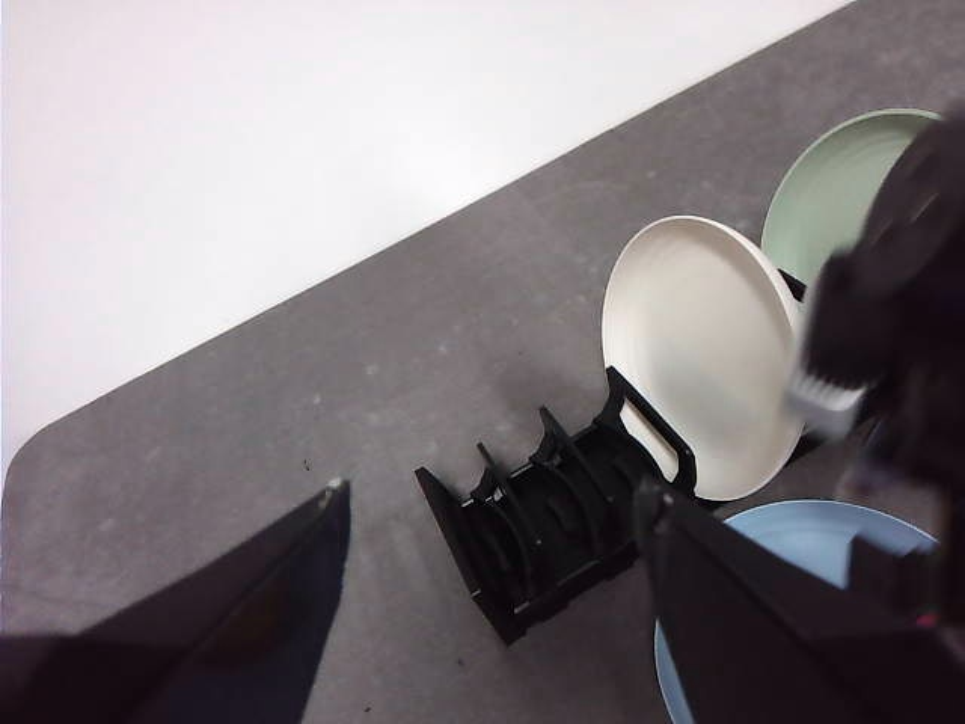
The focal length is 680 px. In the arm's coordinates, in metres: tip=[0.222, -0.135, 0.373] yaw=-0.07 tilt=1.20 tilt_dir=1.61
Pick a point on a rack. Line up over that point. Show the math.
Rack: at (543, 528)
Spot straight below the gripper: below the picture
Gap right in the picture ≈ -0.058 m
Gap up in the picture ≈ 0.223 m
Picture right, in the arm's axes = (cos(yaw), sin(yaw)) = (cos(-0.07), sin(-0.07)) = (0.998, -0.070)
Picture up, in the arm's axes = (-sin(yaw), cos(yaw)) = (0.070, 0.998)
Move = gap right × picture right + gap up × picture up = -0.058 × (0.998, -0.070) + 0.223 × (0.070, 0.998) = (-0.042, 0.227) m
Target = tip + move = (0.222, -0.135) + (-0.042, 0.227) = (0.180, 0.092) m
Length of the move = √((-0.042)² + 0.227²) = 0.231 m
Lined up before the move (within 0.02 m)? 0.231 ≥ 0.02, so no
